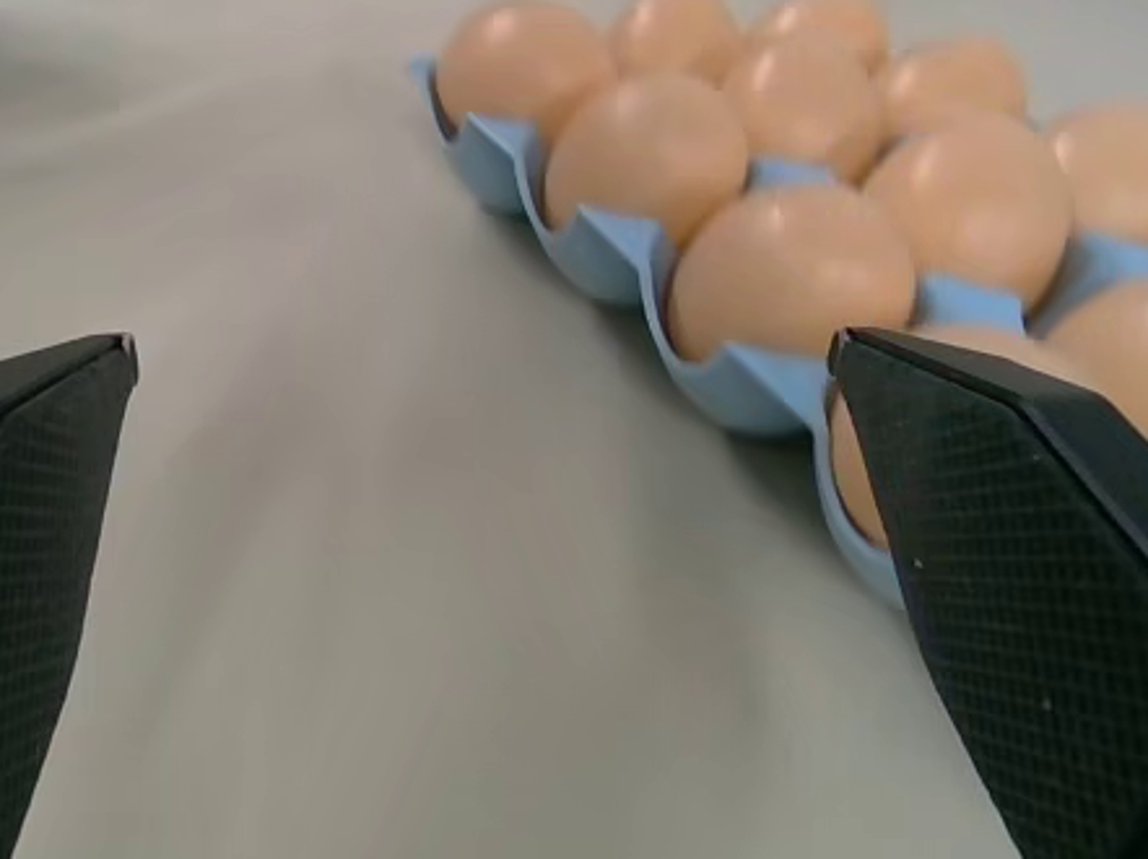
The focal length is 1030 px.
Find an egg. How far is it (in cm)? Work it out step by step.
Pixel: (790, 266)
Edges: (674, 276), (912, 265)
Span in pixels = sqrt((912 - 674)^2 + (276 - 265)^2) = 238 px
True span ≈ 4.4 cm
Depth = focal length * true span / span in pixels = 1030 * 4.4 / 238 = 19.0 cm
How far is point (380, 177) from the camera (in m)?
0.29
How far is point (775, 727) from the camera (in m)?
0.15
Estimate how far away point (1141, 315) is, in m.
0.19
